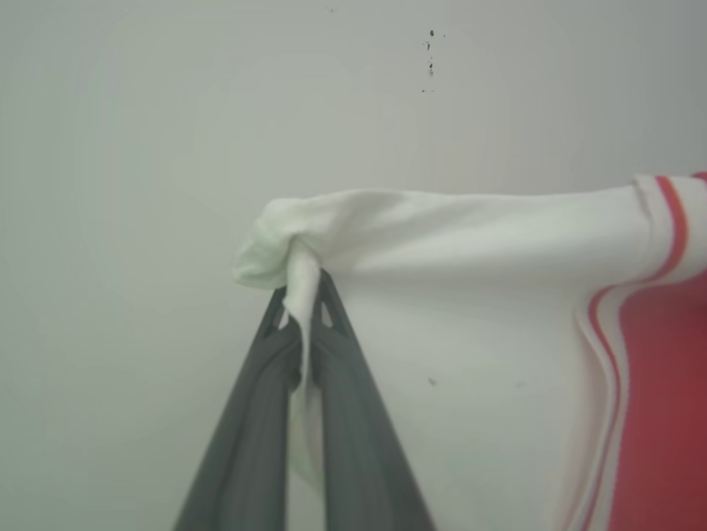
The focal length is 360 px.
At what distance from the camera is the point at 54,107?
298 mm

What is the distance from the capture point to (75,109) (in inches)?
11.95

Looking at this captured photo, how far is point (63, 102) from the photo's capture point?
300 mm

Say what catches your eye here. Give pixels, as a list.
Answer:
- pale wall (73,148)

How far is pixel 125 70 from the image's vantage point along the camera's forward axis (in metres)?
0.311

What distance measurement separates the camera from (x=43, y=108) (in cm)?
29.6

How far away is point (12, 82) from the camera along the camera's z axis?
28.4 centimetres

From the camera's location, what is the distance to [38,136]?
0.299m

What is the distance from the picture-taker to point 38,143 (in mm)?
299
